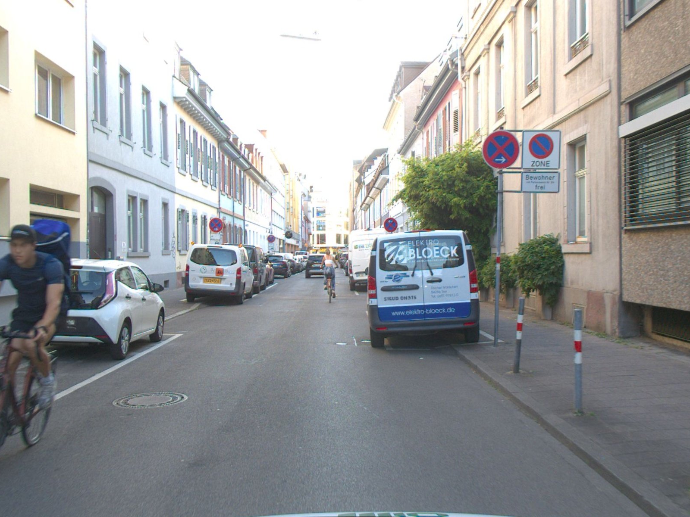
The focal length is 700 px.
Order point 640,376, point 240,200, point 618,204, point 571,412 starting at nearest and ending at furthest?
point 571,412
point 640,376
point 618,204
point 240,200

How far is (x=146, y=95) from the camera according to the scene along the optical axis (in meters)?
26.3

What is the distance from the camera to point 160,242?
27396 millimetres

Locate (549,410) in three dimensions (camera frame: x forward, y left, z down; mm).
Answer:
(6710, -1977, 1403)

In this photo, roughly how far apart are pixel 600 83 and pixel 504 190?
6.84 m

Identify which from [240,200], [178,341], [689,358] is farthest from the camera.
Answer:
[240,200]

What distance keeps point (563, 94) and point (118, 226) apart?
14.1 metres

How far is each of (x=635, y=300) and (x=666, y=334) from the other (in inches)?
26.4

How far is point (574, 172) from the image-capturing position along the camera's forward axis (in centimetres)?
1390

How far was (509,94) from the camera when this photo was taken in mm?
18787

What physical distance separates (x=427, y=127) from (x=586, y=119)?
74.3ft

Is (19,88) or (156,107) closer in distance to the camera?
(19,88)

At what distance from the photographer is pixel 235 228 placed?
48712 millimetres

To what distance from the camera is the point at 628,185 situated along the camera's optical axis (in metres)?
11.0

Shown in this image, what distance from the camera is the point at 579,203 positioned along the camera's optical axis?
13.9 meters

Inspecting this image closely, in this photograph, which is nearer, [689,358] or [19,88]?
[689,358]

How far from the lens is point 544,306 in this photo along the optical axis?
1498 cm

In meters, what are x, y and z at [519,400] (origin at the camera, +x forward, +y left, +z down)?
(7.49, -1.89, 1.46)

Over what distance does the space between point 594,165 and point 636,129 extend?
2149 millimetres

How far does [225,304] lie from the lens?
897 inches

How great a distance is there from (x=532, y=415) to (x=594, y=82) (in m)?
7.86

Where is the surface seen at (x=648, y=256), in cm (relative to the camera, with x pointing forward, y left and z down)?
(1048, -460, -2)

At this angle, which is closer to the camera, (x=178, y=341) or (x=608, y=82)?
(x=608, y=82)
